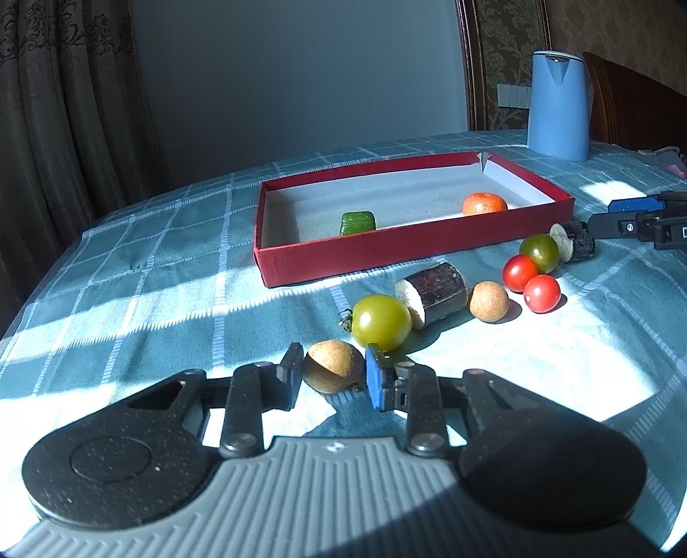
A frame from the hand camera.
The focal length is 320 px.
Input: Tell me how far into the scene pixel (588, 281) sits, measured from the camera. (Unit: centimetres) Digits only.
Output: 19.6
Input: Along the viewing direction, how far away is pixel (489, 309) (centimetres)? Digits only.
Output: 18.0
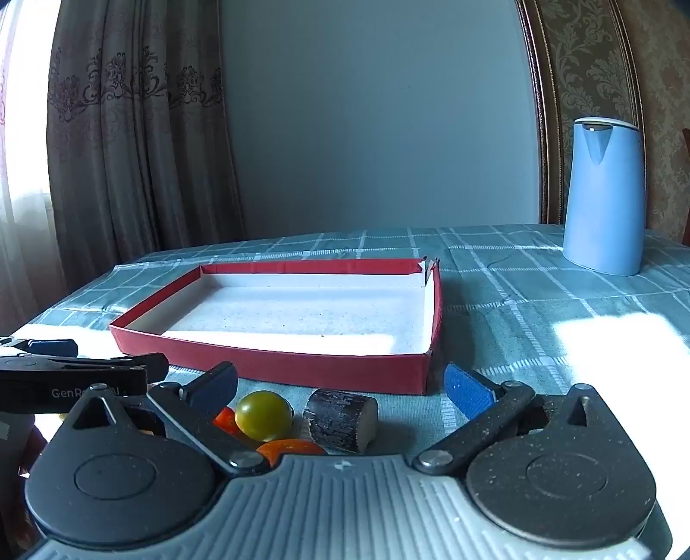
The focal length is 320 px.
Input: Tell me how far into the scene pixel (330, 112) sits, measured from the camera. (Unit: centimetres) Digits only.
Output: 107.5
Input: Along the viewing direction, how far away is pixel (146, 313) (centimetres)? Digits only.
Output: 34.9
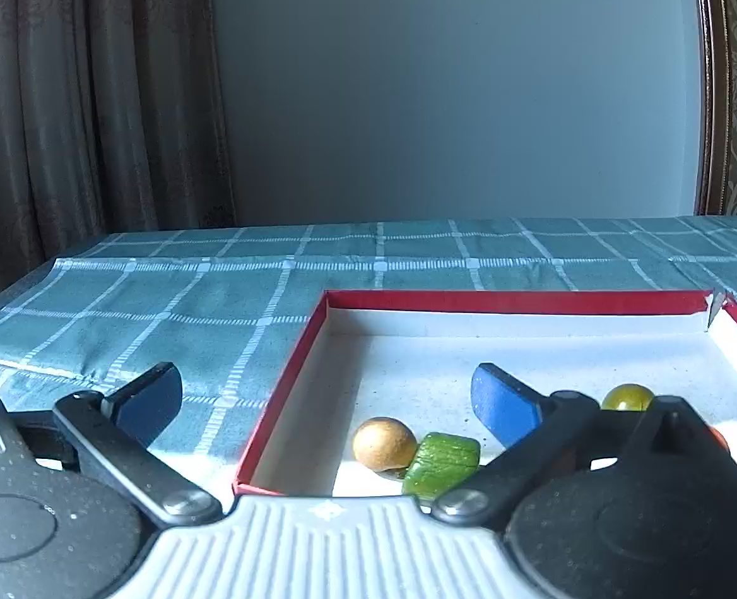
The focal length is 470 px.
Input: Tell me how far into the scene pixel (44, 235) sits, measured from the camera. (Unit: centimetres) Digits only.
Output: 70.8
Input: Along the viewing direction, how far away is pixel (8, 261) (centimetres)? Digits only.
Output: 68.3
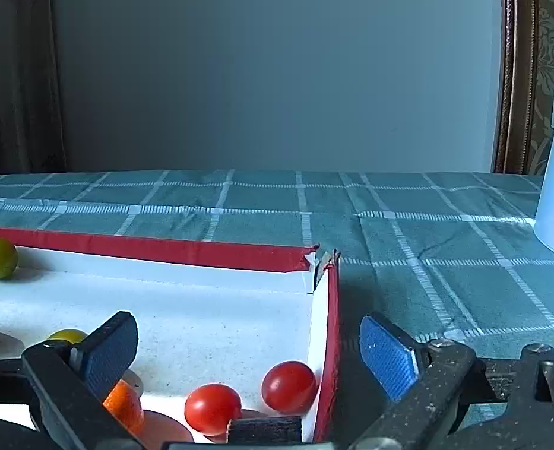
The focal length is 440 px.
Input: Tell me how far into the scene pixel (501, 143) sits, measured from the camera. (Unit: centimetres) Digits only.
Output: 87.4
Input: Along the viewing direction, how far away is pixel (71, 79) (centimetres)? Digits only.
Output: 119.9
